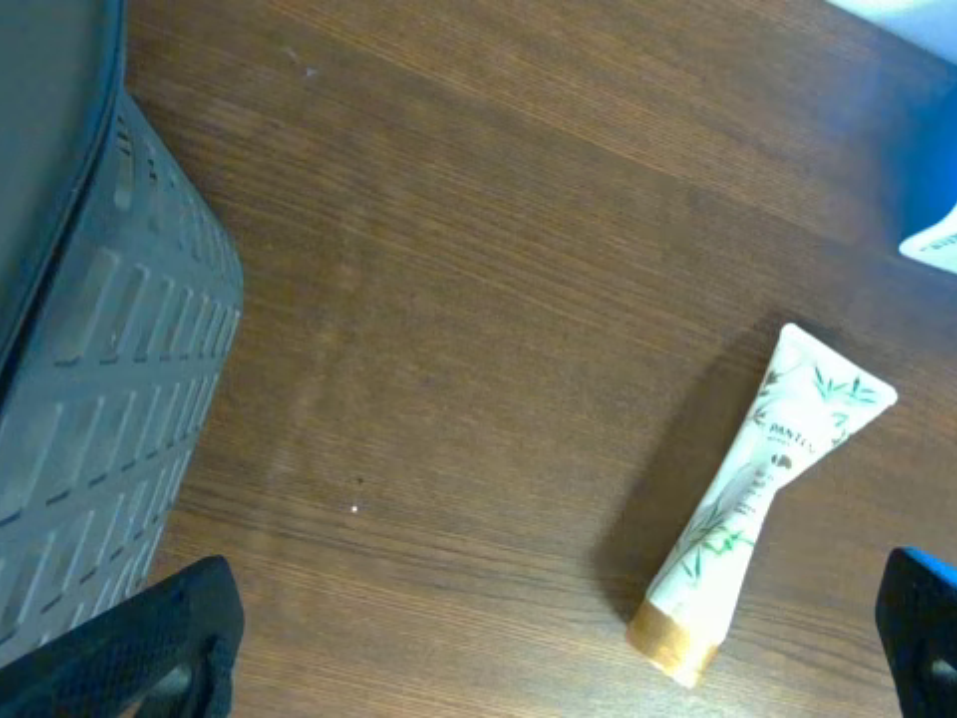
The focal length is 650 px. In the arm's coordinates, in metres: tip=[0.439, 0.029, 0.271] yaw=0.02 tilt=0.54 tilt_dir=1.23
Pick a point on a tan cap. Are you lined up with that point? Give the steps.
Tan cap: at (678, 651)
Going straight down, the gripper lands at: (460, 440)
Gap right in the picture ≈ 0.118 m
Gap up in the picture ≈ -0.112 m
Picture right, in the arm's axes = (cos(yaw), sin(yaw)) = (cos(0.02), sin(0.02)) = (1.000, 0.020)
Picture up, in the arm's axes = (-sin(yaw), cos(yaw)) = (-0.020, 1.000)
Move = gap right · picture right + gap up · picture up = 0.118 · (1.000, 0.020) + (-0.112) · (-0.020, 1.000) = (0.120, -0.110) m
Goal = tip + move = (0.439, 0.029) + (0.120, -0.110) = (0.559, -0.081) m
Distance to move = √(0.120² + (-0.110)²) = 0.163 m
Lined up (within 0.02 m)? 0.163 ≥ 0.02, so no
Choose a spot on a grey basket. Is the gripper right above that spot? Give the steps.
Grey basket: at (80, 449)
Going straight down, the gripper lands at: (460, 440)
Gap right in the picture ≈ -0.107 m
Gap up in the picture ≈ 0.013 m
Picture right, in the arm's axes = (cos(yaw), sin(yaw)) = (cos(0.02), sin(0.02)) = (1.000, 0.020)
Picture up, in the arm's axes = (-sin(yaw), cos(yaw)) = (-0.020, 1.000)
Move = gap right · picture right + gap up · picture up = -0.107 · (1.000, 0.020) + 0.013 · (-0.020, 1.000) = (-0.107, 0.011) m
Goal = tip + move = (0.439, 0.029) + (-0.107, 0.011) = (0.332, 0.040) m
Distance to move = √((-0.107)² + 0.011²) = 0.108 m
Lined up (within 0.02 m)? 0.108 ≥ 0.02, so no
